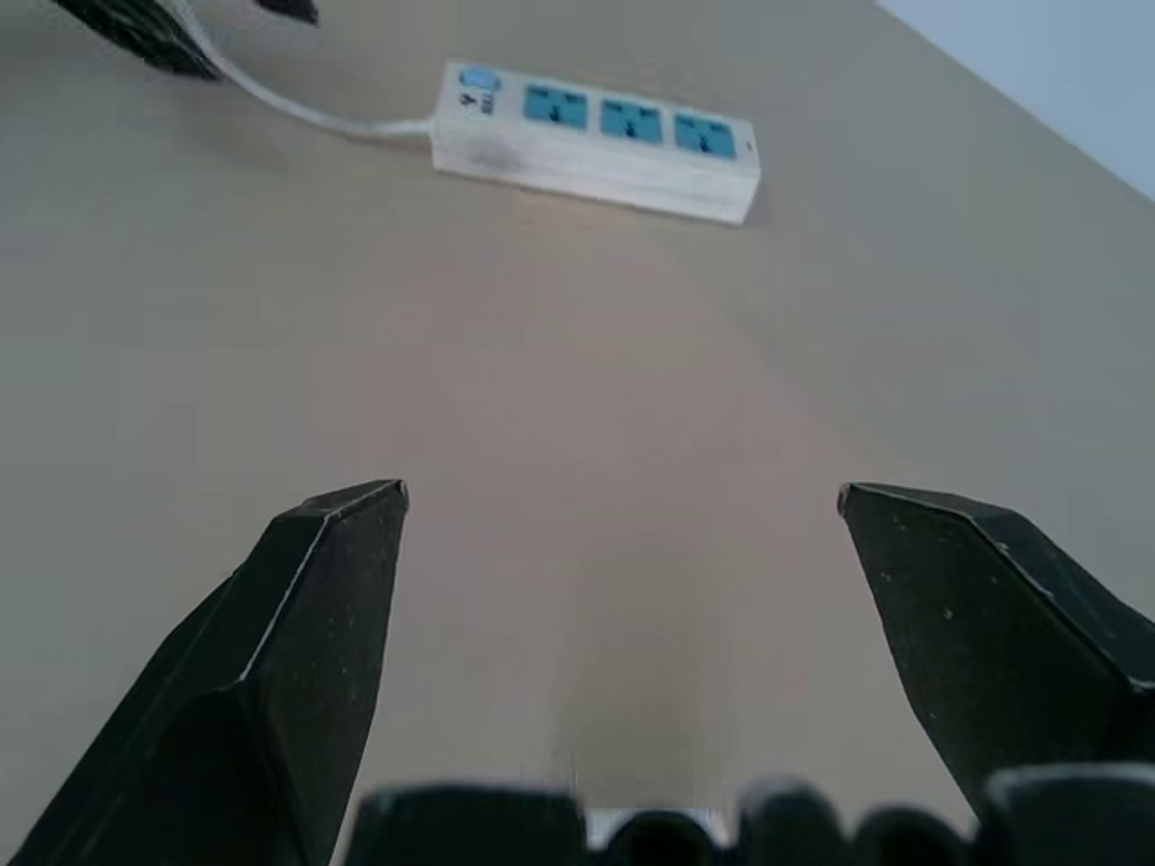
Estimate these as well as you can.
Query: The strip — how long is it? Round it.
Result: 7 in
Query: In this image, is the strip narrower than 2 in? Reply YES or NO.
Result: NO
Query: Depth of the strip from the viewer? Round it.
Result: 15 in
